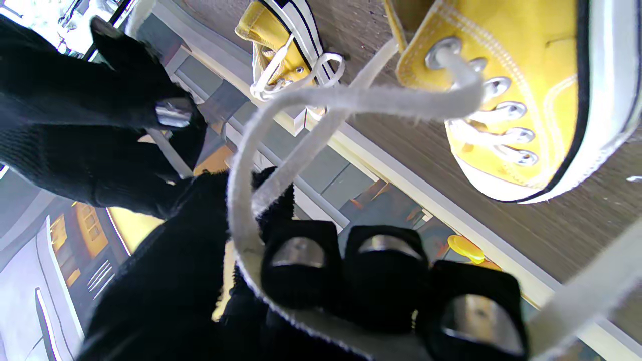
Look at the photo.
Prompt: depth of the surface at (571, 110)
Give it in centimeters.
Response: 10.2 centimeters

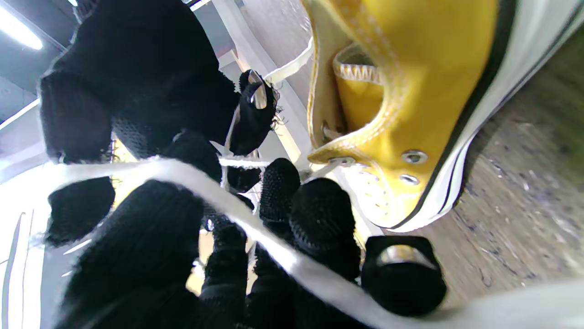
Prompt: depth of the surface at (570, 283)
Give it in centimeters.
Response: 10.6 centimeters

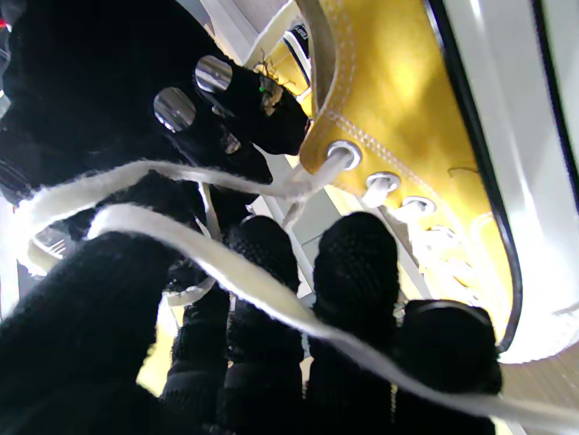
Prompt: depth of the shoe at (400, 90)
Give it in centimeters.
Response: 9.3 centimeters

